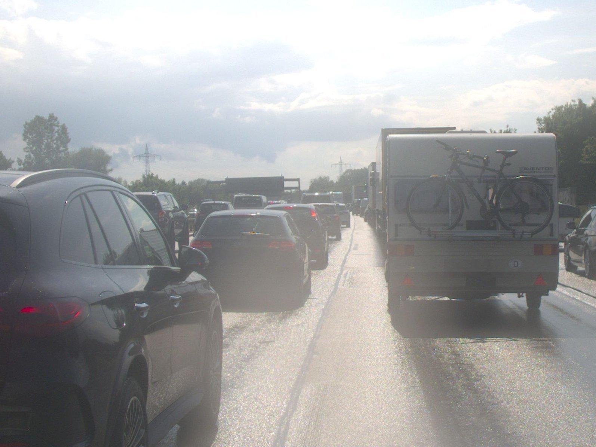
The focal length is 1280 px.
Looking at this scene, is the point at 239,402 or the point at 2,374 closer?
the point at 2,374

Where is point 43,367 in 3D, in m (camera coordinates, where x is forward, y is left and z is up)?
(4.67, 0.93, -0.52)

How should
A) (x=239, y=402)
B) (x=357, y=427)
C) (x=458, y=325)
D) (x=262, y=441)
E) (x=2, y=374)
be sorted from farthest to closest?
(x=458, y=325), (x=239, y=402), (x=357, y=427), (x=262, y=441), (x=2, y=374)

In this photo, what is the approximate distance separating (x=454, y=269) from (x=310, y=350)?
345cm

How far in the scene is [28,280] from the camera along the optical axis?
15.6 feet

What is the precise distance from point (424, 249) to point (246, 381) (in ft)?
17.6

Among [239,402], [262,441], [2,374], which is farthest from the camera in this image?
[239,402]

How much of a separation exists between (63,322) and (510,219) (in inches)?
446

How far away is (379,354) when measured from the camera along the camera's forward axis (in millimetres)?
12868

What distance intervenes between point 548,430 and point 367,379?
2661 millimetres

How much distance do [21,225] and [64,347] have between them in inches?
22.6

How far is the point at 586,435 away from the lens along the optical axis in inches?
328

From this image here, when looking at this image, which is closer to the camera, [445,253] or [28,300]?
[28,300]

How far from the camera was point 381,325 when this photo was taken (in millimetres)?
15719

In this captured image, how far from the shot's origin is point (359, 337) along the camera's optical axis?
14.3 m

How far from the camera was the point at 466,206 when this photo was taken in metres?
16.0

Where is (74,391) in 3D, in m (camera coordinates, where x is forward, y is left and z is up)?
(4.75, 0.83, -0.62)

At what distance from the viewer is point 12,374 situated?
4549mm

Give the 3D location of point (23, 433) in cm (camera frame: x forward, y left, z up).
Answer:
(457, 98, -75)

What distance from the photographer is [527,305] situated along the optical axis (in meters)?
15.8

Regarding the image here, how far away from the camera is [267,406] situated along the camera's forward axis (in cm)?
938

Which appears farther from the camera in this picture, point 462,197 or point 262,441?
point 462,197

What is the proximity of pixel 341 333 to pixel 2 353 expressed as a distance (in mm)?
10193
